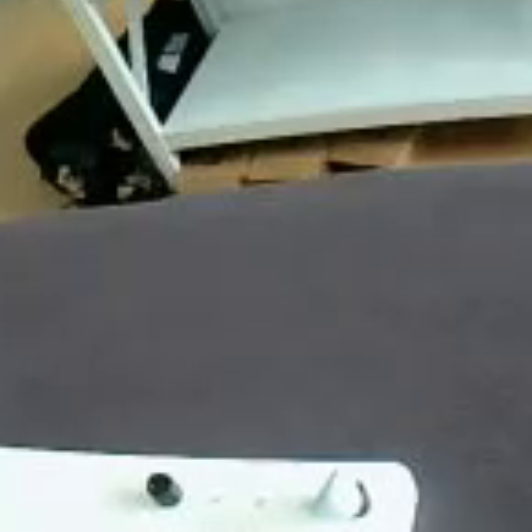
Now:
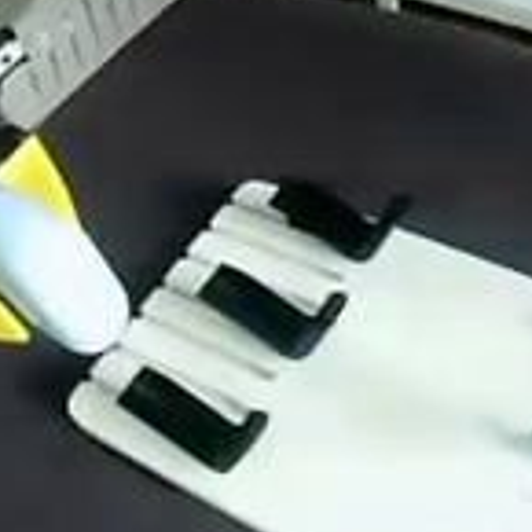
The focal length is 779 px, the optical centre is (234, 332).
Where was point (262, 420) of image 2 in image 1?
out of view
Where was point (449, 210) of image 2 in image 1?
[40, 411]
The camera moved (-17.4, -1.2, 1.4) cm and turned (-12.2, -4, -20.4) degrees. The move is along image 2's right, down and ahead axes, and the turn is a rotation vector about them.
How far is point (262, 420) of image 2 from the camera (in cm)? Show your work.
In image 1: out of view, so can't triangulate
Estimated depth ≈ 28.3 cm
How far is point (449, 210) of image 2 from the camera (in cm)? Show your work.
In image 1: (40, 411)
Lens distortion: too large to triangulate
Estimated depth ≈ 37.8 cm
